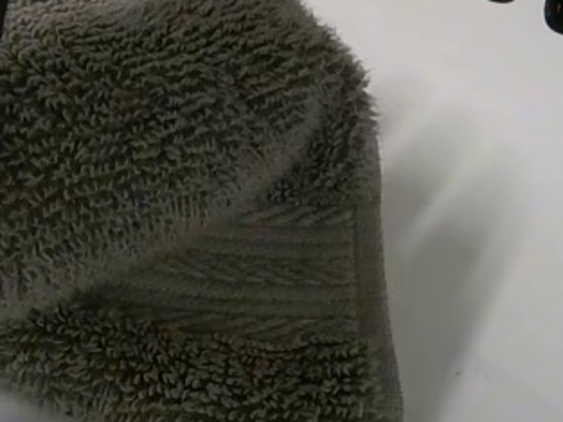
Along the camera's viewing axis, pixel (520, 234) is 0.314 m out.
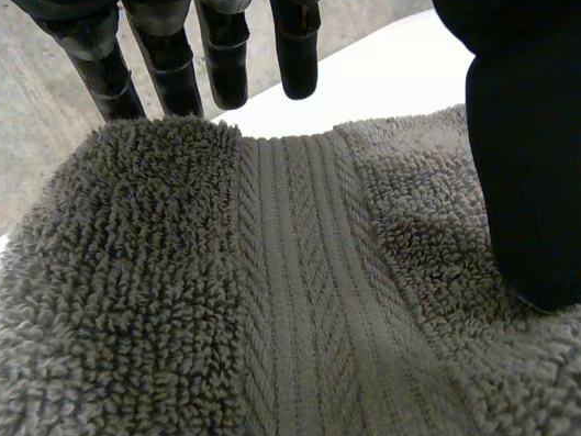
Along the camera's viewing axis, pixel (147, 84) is 0.570 m out.
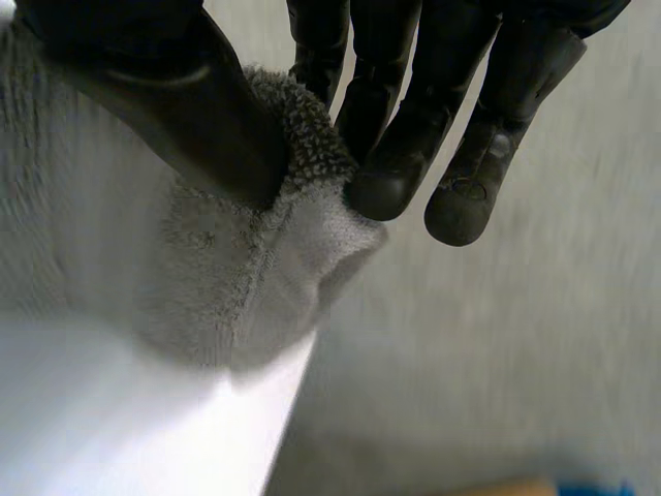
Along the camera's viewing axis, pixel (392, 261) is 0.650 m out.
